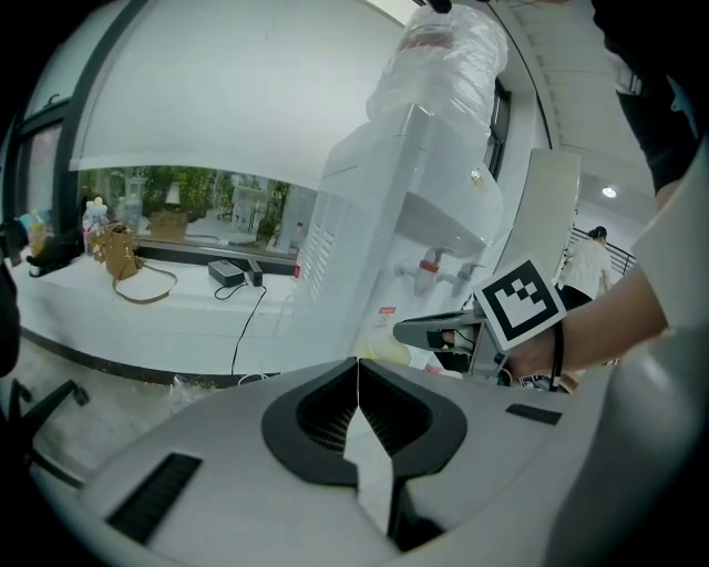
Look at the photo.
Point (x=224, y=244) is it farther from camera than point (x=451, y=426)? (yes/no) -> yes
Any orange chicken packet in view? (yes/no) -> no
What distance separates point (x=309, y=133) from the camera in centimetres? Digits only. -> 56
Where in the image do you see the dispenser, and how far from the camera (in centimetres)? -> (x=389, y=222), 16 centimeters
